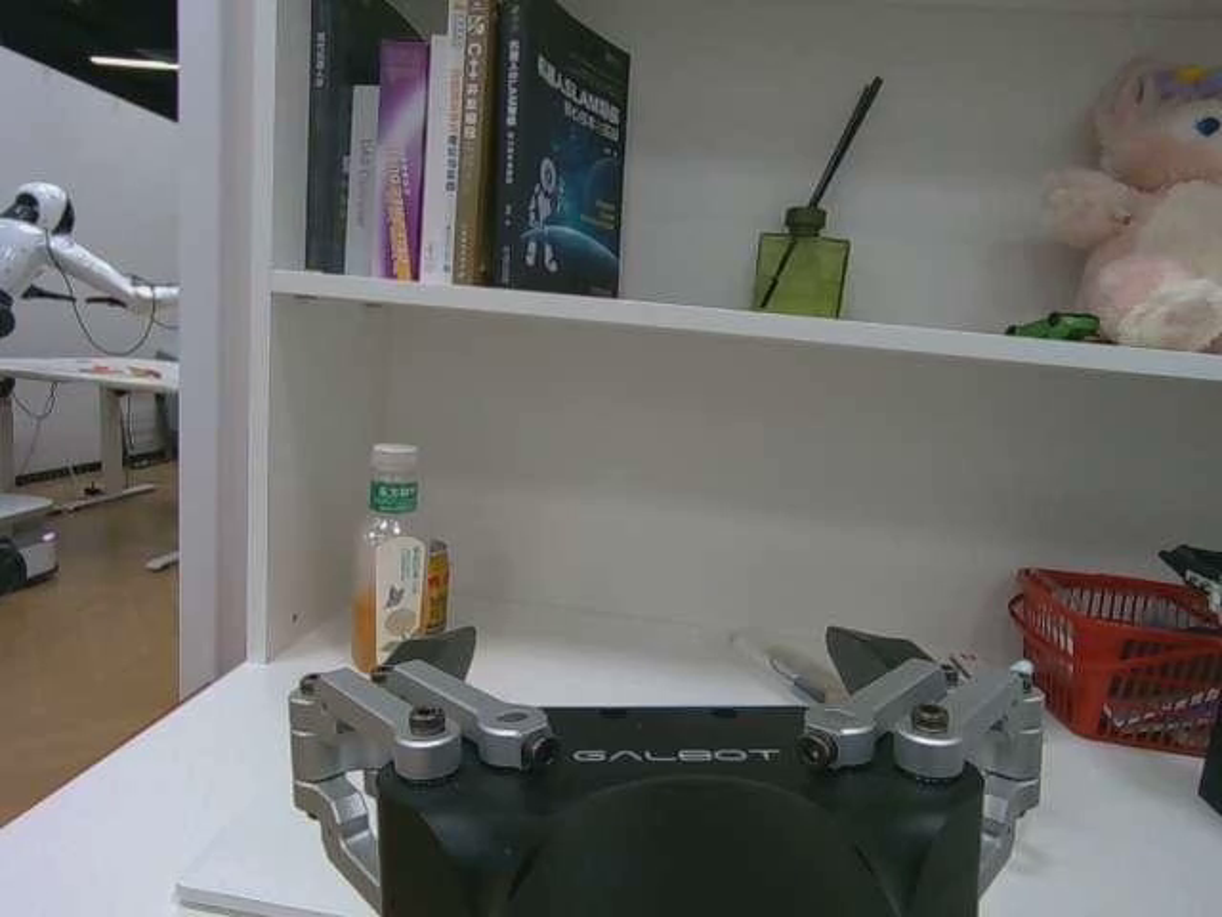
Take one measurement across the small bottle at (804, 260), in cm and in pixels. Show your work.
True span ~ 8.2 cm
Endpoints: (759, 256), (844, 265)
Apparent span = sqrt((844 - 759)**2 + (265 - 256)**2) = 85 px
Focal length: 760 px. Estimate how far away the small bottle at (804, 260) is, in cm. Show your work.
Depth = focal length * true span / apparent span = 760 * 8.2 / 85 = 73.3 cm
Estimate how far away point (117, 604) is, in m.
2.531
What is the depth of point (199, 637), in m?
0.912
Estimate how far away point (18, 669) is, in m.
2.038
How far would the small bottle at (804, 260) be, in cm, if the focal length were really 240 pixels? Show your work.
Depth = focal length * true span / apparent span = 240 * 8.2 / 85 = 23.2 cm
